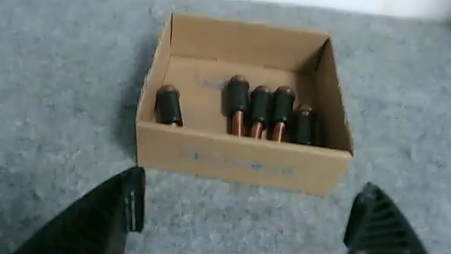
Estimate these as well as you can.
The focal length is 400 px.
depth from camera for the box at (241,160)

~11.8in.

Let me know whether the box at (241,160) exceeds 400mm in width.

Nope.

